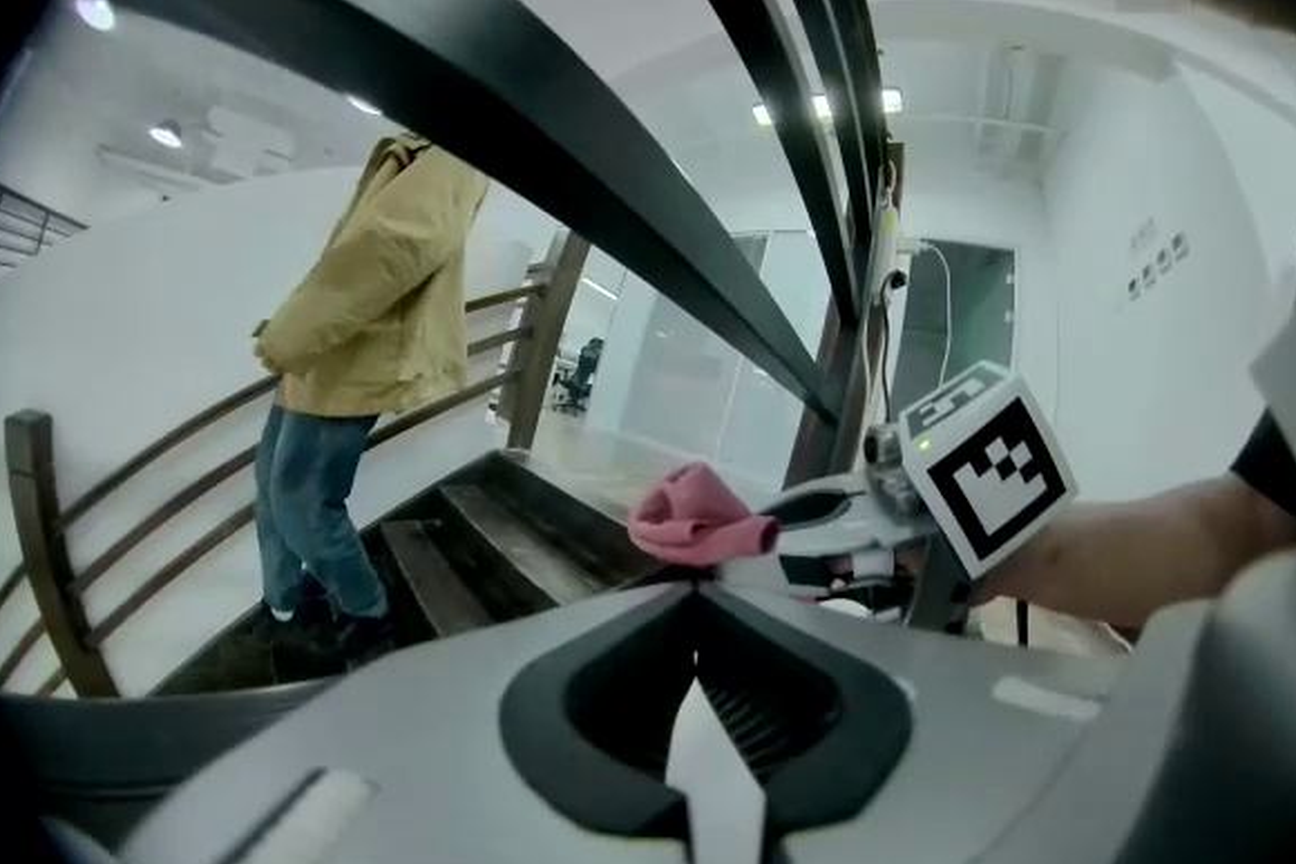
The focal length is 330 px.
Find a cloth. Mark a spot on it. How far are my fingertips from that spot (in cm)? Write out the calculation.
Where the fingertips would meet: pixel (716, 578), depth: about 11.0 cm
Cloth: pixel (696, 510), depth: about 18.7 cm
Ahead = object depth - fingertip depth = 18.7 - 11.0 = 7.7 cm
Right of the fingertips: about -0.6 cm
Down from the fingertips: about -0.4 cm
Straight-line distance = sqrt(ahead^2 + right^2 + down^2) = sqrt(7.7^2 + (-0.6)^2 + (-0.4)^2) = 7.7 cm
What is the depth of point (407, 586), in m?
0.696
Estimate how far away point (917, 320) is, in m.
2.220
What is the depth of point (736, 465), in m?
2.690
